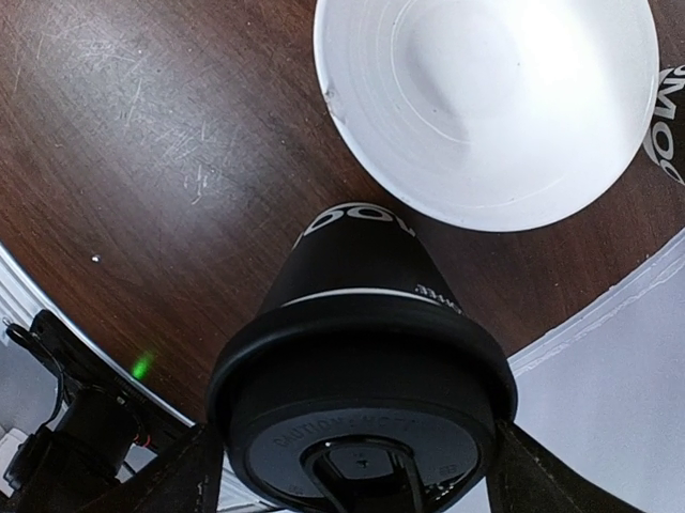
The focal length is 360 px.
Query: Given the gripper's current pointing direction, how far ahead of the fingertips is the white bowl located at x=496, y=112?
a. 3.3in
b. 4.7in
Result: a
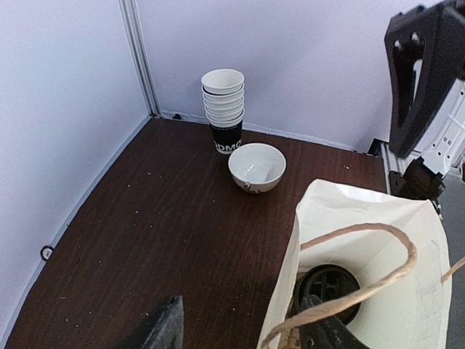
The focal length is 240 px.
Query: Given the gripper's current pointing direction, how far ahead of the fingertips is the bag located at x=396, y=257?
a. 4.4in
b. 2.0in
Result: a
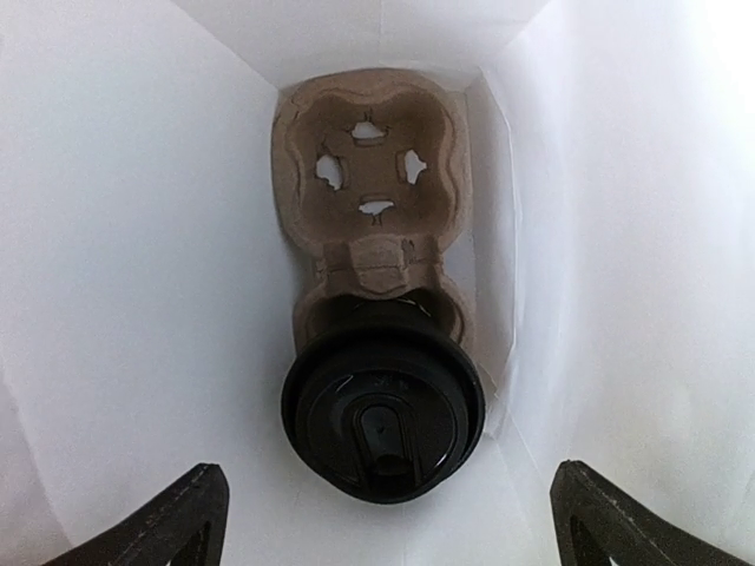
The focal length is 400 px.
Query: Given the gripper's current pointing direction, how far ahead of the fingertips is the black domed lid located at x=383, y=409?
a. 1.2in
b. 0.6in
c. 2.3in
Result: c
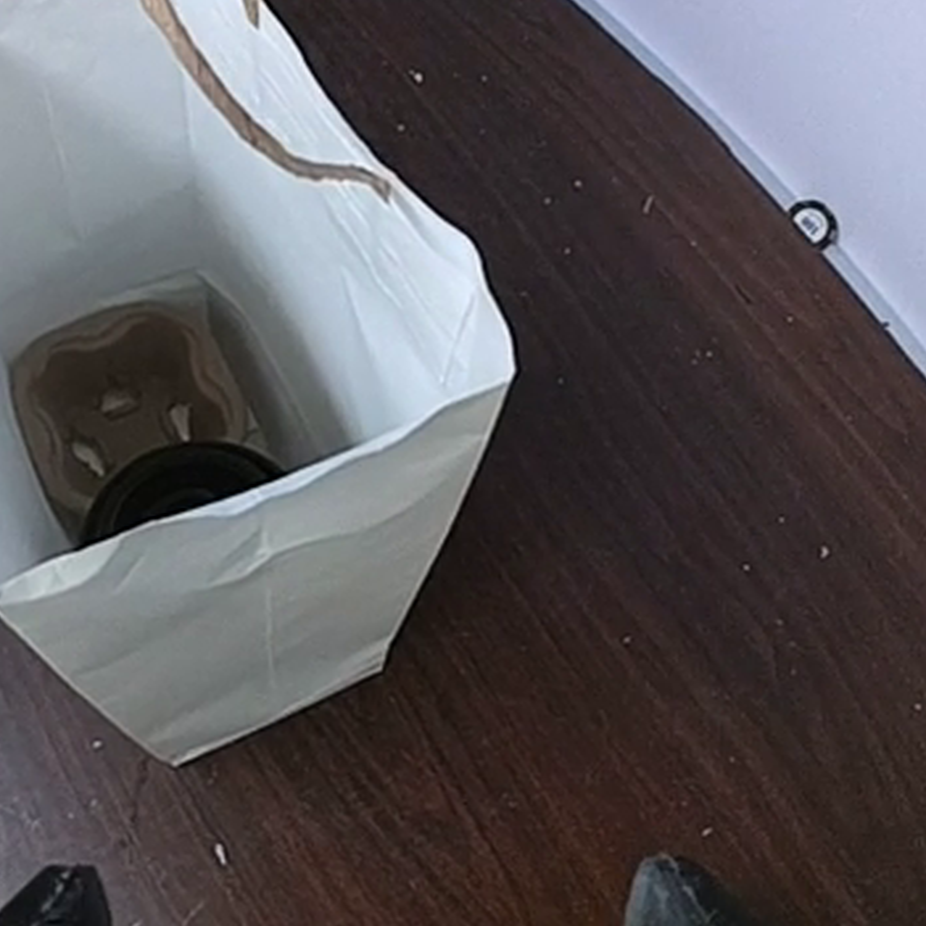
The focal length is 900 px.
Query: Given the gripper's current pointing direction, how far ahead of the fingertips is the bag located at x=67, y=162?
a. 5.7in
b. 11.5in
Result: b
